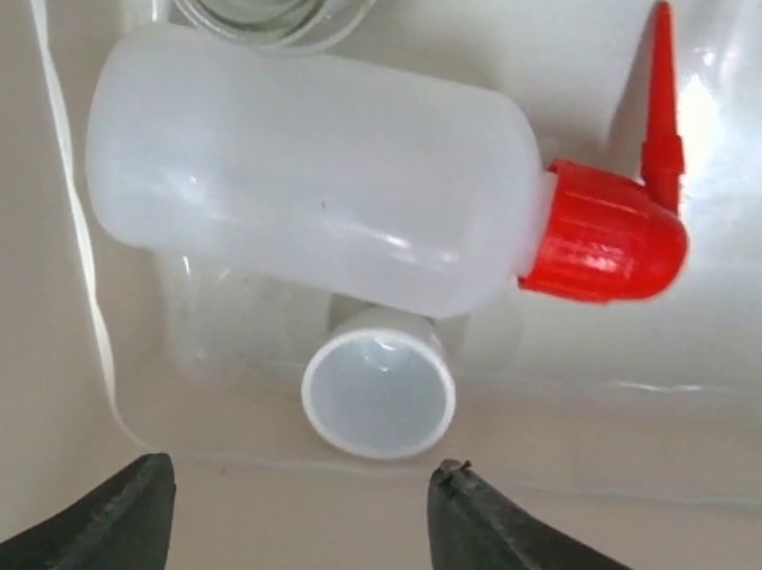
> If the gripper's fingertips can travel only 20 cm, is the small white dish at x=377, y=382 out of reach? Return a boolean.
false
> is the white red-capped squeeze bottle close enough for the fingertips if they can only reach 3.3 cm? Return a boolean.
false
